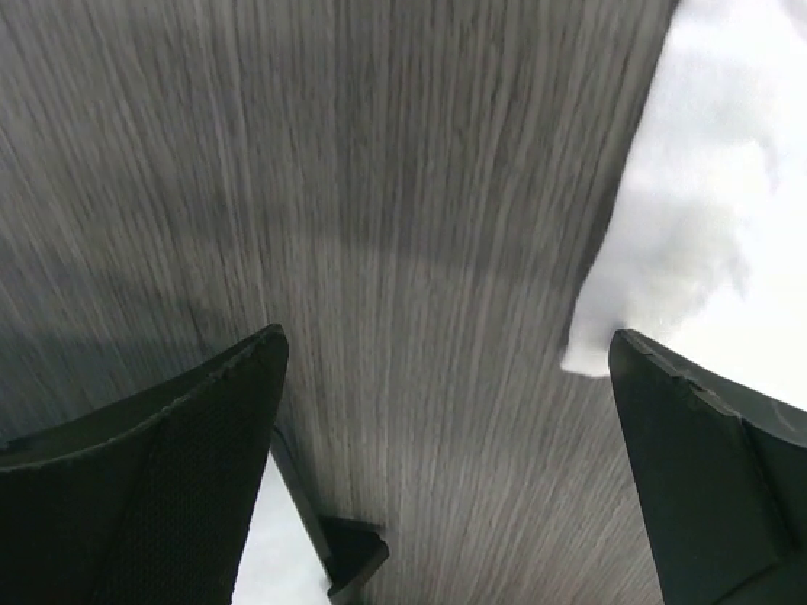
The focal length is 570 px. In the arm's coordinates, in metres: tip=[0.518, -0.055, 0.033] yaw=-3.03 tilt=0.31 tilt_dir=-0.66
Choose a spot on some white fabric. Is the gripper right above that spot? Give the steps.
White fabric: at (765, 248)
Going straight down, the gripper lands at: (465, 299)
Offset right in the picture ≈ 0.072 m
Offset up in the picture ≈ 0.029 m
Picture right, in the arm's axes = (cos(yaw), sin(yaw)) = (cos(-3.03), sin(-3.03)) = (-0.994, -0.111)
Picture up, in the arm's axes = (-sin(yaw), cos(yaw)) = (0.111, -0.994)
Move = offset right × picture right + offset up × picture up = 0.072 × (-0.994, -0.111) + 0.029 × (0.111, -0.994) = (-0.068, -0.037) m
Target = tip + move = (0.518, -0.055) + (-0.068, -0.037) = (0.450, -0.092) m
Distance to move = √((-0.068)² + (-0.037)²) = 0.077 m
Lined up (within 0.02 m)? 0.077 ≥ 0.02, so no
